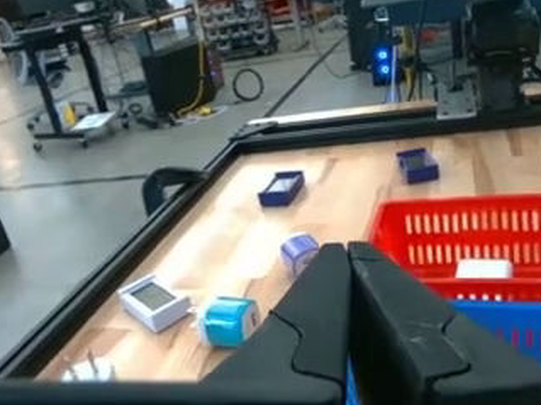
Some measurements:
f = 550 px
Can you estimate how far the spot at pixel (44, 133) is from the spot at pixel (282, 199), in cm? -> about 438.0 centimeters
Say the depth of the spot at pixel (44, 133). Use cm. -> about 452.9 centimeters
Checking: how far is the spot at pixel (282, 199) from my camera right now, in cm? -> about 59.8 centimeters
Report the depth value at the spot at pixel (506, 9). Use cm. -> about 60.5 centimeters
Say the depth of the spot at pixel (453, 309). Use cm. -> about 7.5 centimeters
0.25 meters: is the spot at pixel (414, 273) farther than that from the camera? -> yes
